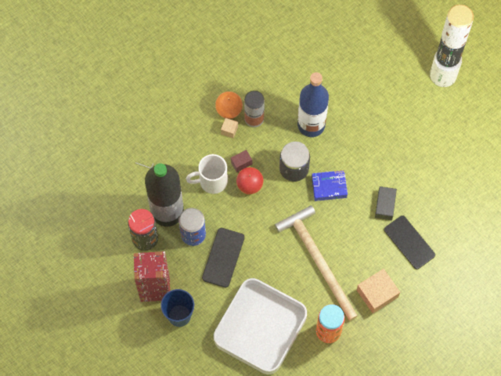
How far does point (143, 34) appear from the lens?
12.678 ft

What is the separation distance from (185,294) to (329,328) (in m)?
0.38

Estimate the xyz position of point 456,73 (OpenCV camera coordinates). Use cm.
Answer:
(56.0, -31.1, 374.5)

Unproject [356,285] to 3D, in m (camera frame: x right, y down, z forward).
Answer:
(0.277, 0.255, 3.608)

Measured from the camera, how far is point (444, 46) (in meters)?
3.61

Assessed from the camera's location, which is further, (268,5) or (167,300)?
(268,5)

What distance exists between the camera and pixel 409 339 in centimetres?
355.8

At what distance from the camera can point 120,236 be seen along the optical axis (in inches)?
143.91

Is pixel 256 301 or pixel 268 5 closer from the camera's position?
pixel 256 301

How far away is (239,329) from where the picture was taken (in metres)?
3.56

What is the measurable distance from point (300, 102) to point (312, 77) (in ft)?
0.43

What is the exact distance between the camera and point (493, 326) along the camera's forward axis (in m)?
3.57

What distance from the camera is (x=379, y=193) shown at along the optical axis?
366.0cm

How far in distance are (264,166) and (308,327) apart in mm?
460

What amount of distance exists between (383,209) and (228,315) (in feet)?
1.63

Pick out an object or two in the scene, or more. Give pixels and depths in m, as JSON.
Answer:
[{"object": "block", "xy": [241, 160], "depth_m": 3.690}, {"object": "phone", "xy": [409, 242], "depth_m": 3.641}]

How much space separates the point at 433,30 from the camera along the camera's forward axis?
3867 millimetres
